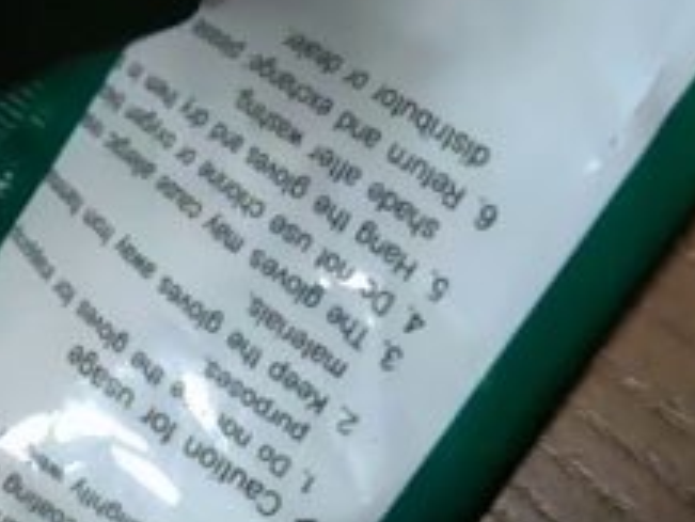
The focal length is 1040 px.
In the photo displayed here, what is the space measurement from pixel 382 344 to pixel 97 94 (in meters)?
0.042

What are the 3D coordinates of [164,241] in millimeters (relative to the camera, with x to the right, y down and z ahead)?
(-19, -2, 109)

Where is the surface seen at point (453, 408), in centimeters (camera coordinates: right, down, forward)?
(0.9, 1.4, 9.6)

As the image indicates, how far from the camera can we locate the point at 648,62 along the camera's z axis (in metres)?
0.092

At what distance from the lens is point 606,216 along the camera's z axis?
9.2 cm

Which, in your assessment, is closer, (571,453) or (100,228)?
(571,453)

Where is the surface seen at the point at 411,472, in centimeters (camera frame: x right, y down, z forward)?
(0.6, 2.0, 9.7)

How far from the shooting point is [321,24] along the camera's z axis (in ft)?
0.341

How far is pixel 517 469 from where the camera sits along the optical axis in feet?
0.307

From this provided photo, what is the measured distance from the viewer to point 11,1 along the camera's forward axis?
81 mm

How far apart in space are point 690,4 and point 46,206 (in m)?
0.068

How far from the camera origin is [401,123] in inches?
3.93

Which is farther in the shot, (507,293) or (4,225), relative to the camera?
(4,225)

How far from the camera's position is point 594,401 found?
9.1cm

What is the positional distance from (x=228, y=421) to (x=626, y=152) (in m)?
0.045

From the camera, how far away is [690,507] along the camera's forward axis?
0.087m

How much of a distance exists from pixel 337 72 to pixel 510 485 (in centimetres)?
4.2

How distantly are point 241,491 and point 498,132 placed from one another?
4.2 centimetres

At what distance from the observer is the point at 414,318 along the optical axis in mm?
98
